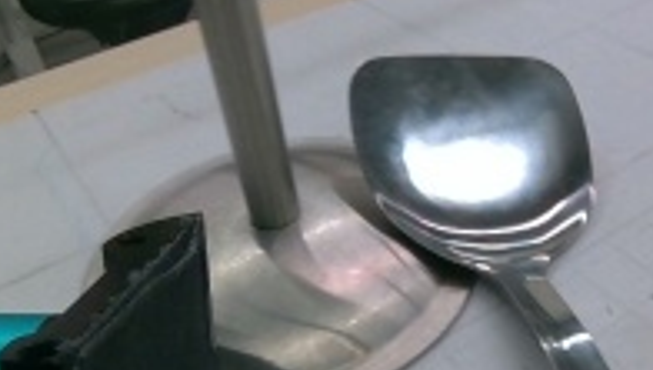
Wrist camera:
### camera to pixel 118,35 distance pls
About 117.4 cm.

### Give the range difference of pixel 561,31 relative to pixel 421,321.
Looks like 15.3 cm.

### Which sits in front relative to the camera, the spoon at 468,158 or pixel 41,68?
It's the spoon at 468,158.

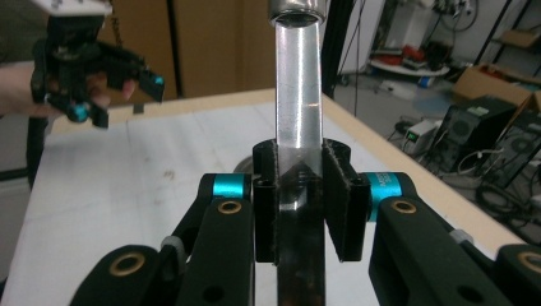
### camera to the flat handle at 296,96 distance pls
About 10.2 cm.

### Give the range difference of pixel 157,96 relative to pixel 49,75.
Looks like 5.7 cm.

### Which sits in front relative to the camera, pixel 140,153 or pixel 263,68?
It's pixel 140,153.

